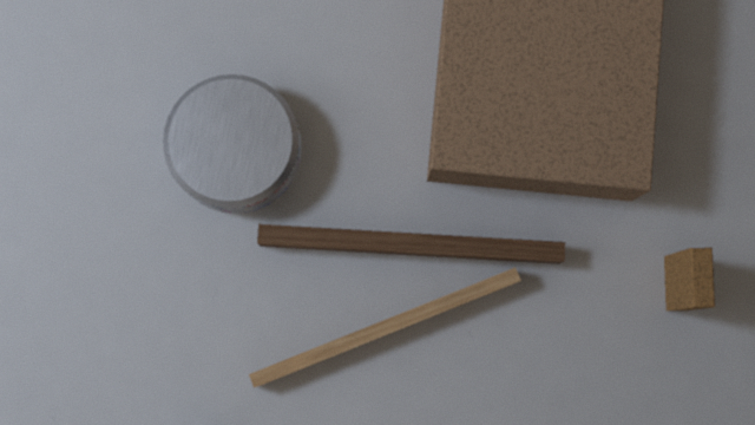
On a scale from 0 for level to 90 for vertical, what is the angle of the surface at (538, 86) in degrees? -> 0°
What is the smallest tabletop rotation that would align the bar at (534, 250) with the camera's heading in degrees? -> 89°
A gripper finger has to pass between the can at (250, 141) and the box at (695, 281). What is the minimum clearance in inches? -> 10 inches
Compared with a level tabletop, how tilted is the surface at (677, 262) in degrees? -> 90°
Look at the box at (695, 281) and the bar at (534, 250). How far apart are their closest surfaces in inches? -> 3 inches
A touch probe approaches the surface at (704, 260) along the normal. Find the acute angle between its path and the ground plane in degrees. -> 90°
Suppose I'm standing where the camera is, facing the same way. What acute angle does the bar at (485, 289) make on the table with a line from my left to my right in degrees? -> 22°
